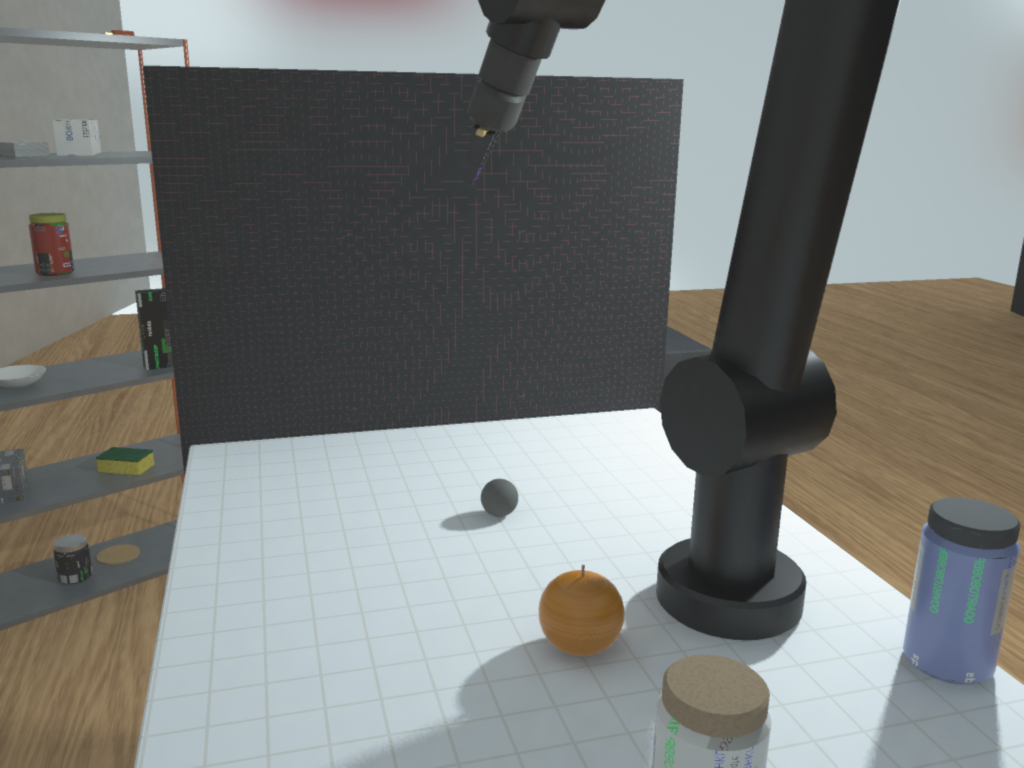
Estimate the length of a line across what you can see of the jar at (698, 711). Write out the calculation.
Actual size ≈ 6.2 cm
Endpoints: (656, 711), (767, 711)
Apparent size = 767 - 656 = 111 px
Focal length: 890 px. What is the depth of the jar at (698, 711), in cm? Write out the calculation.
Depth = focal length · actual size / apparent size = 890 · 6.2 / 111 = 49.7 cm
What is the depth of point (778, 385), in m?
0.68
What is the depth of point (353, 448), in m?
1.11
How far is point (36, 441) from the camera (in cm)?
296.4
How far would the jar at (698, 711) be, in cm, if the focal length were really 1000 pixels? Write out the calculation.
Depth = focal length · actual size / apparent size = 1000 · 6.2 / 111 = 55.9 cm
